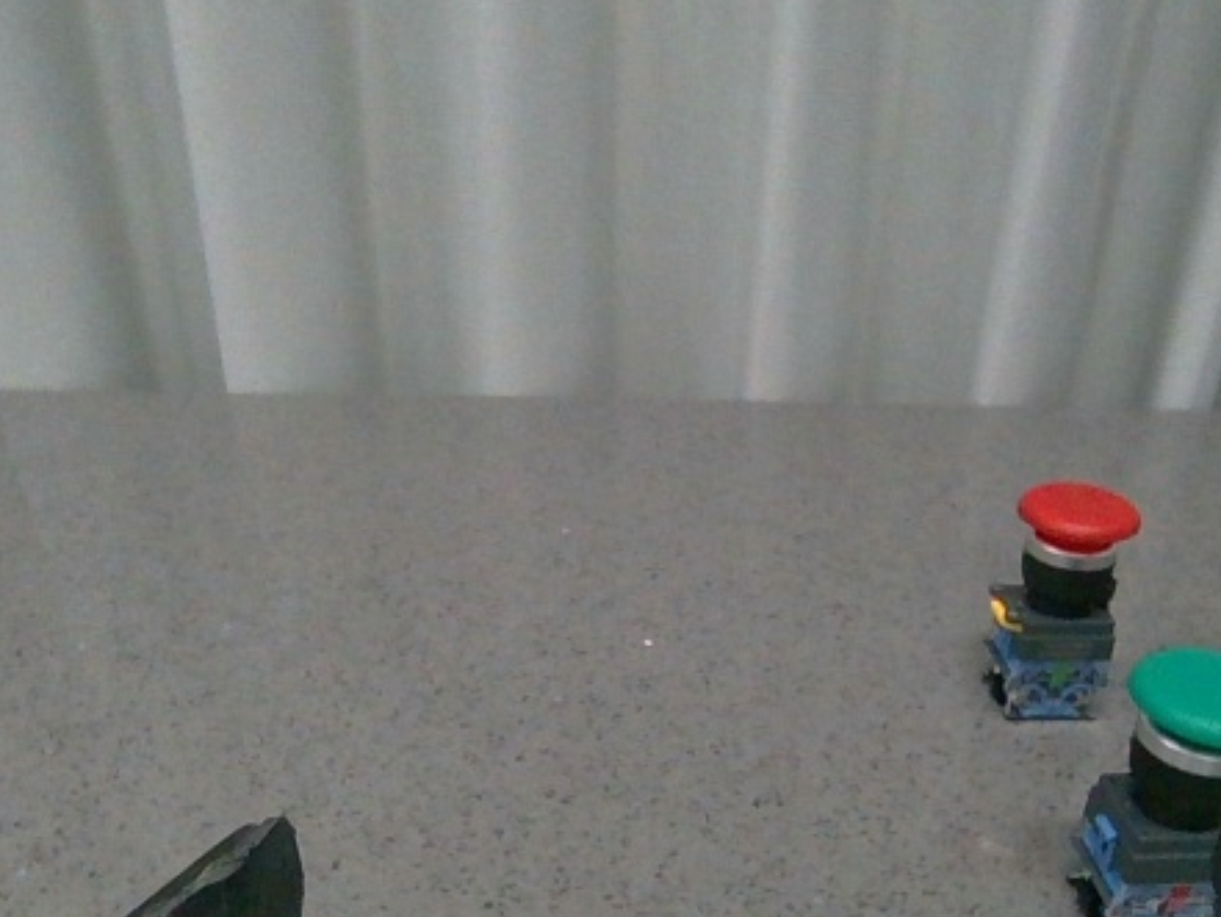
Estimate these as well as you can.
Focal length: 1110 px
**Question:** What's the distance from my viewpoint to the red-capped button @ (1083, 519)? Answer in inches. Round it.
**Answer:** about 14 inches

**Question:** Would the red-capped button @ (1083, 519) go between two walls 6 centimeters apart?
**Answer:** yes

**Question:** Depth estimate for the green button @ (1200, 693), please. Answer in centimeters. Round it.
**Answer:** about 27 centimeters

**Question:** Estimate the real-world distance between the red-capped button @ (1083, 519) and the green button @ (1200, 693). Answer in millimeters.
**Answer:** about 97 millimeters

